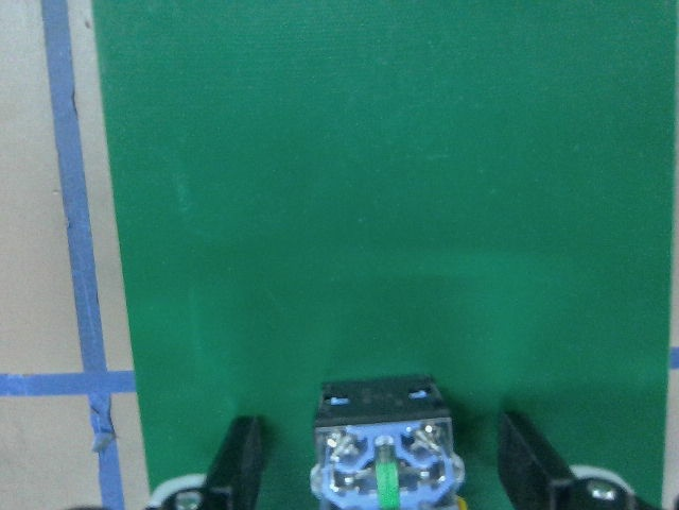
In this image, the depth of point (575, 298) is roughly 136mm.
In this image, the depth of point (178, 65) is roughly 127mm.
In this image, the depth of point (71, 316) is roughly 210mm.
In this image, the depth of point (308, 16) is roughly 126mm.
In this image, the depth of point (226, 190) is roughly 132mm.
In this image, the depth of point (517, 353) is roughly 139mm.
